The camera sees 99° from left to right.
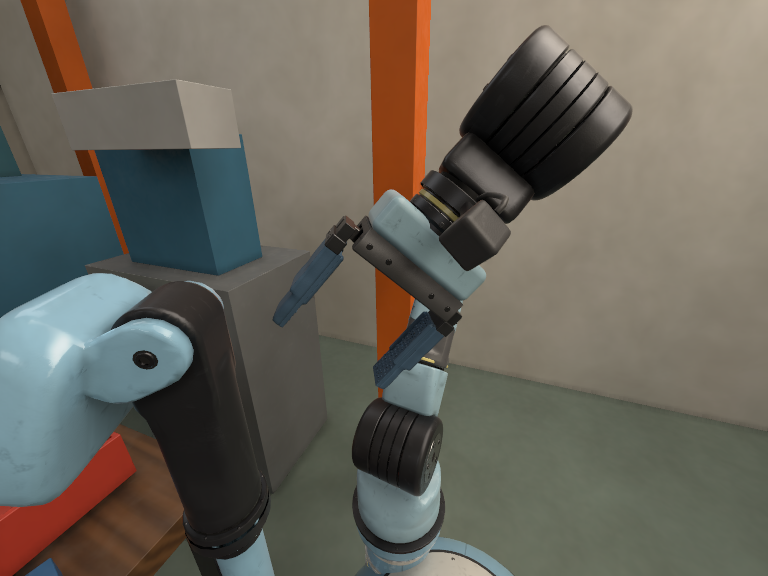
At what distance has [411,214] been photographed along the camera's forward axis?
21.9 centimetres

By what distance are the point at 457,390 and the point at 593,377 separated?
2.828ft

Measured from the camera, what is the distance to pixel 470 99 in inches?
69.25

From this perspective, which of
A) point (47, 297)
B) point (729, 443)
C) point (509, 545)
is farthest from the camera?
point (729, 443)

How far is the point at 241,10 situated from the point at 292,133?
2.466 ft

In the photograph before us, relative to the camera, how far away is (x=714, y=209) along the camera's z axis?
156.1 centimetres

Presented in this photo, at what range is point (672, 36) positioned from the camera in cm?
139.9

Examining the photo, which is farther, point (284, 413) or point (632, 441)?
point (632, 441)

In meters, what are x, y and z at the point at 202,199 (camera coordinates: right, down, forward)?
(-0.638, -0.311, 1.146)

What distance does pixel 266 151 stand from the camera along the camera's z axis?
2341mm

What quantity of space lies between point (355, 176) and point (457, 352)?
143.2 cm

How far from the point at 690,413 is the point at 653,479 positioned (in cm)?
66.5

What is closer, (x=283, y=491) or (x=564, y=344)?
(x=283, y=491)

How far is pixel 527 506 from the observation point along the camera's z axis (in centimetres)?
147.3

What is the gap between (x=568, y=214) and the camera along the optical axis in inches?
70.60

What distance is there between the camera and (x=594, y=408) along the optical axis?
2.012m

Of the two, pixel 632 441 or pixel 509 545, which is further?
pixel 632 441

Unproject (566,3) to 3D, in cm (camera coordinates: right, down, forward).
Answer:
(83.0, -129.3, 148.1)

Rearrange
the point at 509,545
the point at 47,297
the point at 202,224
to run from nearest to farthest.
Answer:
the point at 47,297
the point at 202,224
the point at 509,545

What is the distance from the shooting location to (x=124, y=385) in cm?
14.3

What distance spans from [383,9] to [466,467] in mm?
1847

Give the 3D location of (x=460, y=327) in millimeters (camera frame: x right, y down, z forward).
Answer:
(540, 279, 2300)

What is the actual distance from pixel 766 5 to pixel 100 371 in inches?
89.91
